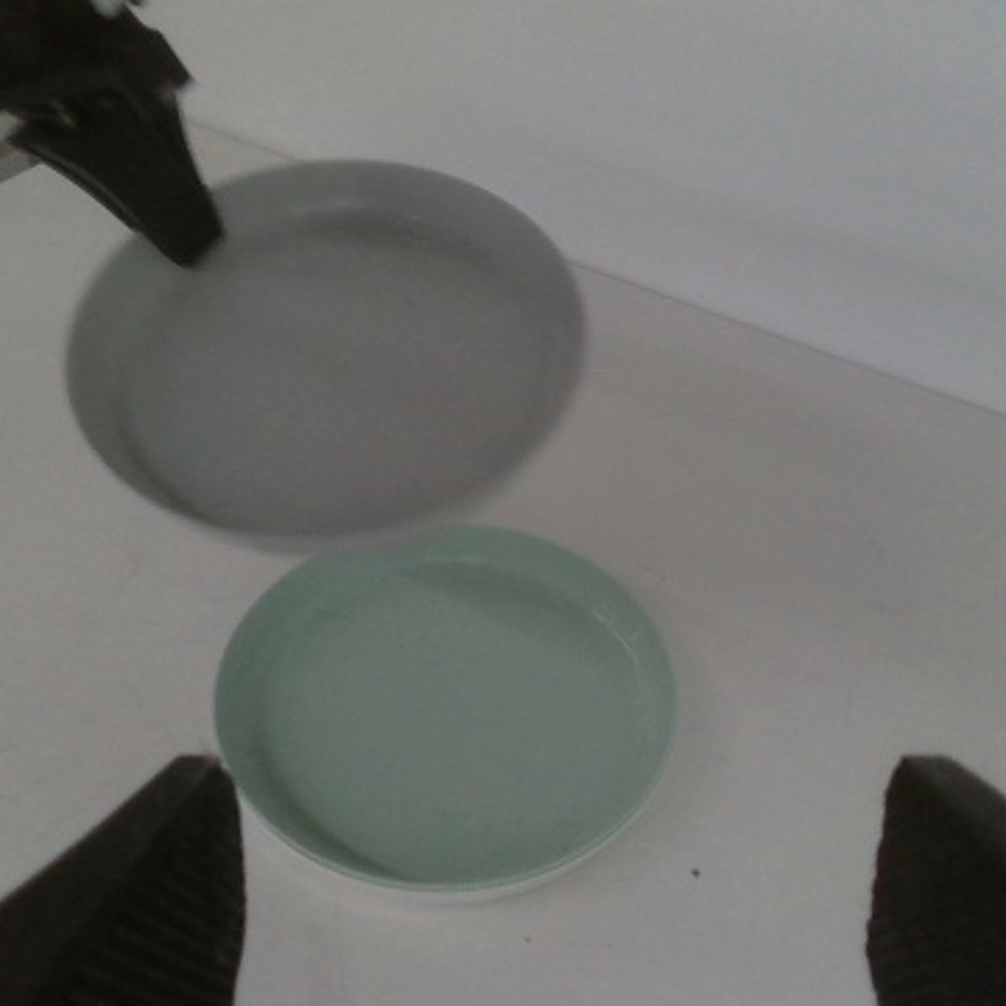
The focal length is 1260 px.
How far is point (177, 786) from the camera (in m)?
0.10
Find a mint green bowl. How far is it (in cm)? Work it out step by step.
Pixel: (448, 683)
Edges: (216, 711), (674, 711)
Size in the image = 674 - 216 = 458 px
True size: about 18.4 cm
Distance = focal length * true size / size in the image = 1260 * 18.4 / 458 = 50.6 cm
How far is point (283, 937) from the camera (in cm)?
45.0
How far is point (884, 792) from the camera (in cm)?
49.7
